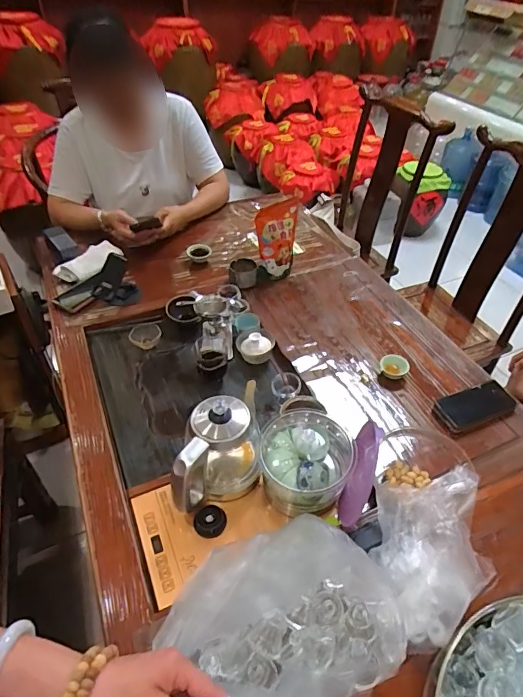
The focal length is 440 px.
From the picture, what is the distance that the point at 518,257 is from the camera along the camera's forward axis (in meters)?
2.325

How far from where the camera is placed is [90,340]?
106.2 cm

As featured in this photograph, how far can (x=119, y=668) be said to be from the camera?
0.346 meters

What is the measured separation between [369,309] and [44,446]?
46.87 inches

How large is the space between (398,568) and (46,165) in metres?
2.236

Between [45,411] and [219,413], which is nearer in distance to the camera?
[219,413]

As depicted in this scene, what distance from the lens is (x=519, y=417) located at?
835mm

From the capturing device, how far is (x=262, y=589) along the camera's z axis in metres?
0.554

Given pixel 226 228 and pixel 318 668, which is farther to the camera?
pixel 226 228

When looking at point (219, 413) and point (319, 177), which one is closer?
point (219, 413)

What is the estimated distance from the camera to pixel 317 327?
3.408 feet

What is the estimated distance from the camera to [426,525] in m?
0.538

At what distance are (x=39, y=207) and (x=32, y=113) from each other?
78.1 centimetres

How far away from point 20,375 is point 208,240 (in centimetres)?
75.0

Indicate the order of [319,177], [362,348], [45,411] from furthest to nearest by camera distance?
[319,177] → [45,411] → [362,348]

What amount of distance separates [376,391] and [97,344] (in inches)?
25.80

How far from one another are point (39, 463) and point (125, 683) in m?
1.385

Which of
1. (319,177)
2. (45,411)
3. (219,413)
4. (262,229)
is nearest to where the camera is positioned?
(219,413)

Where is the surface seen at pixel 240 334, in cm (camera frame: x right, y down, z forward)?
(-4.5, -3.2, 100.6)

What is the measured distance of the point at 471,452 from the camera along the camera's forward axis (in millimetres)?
792

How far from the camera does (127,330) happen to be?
1058 mm

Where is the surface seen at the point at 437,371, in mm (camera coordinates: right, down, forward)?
(392, 51, 949)

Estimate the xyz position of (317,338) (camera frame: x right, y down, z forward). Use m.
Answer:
(0.131, -0.024, 1.015)
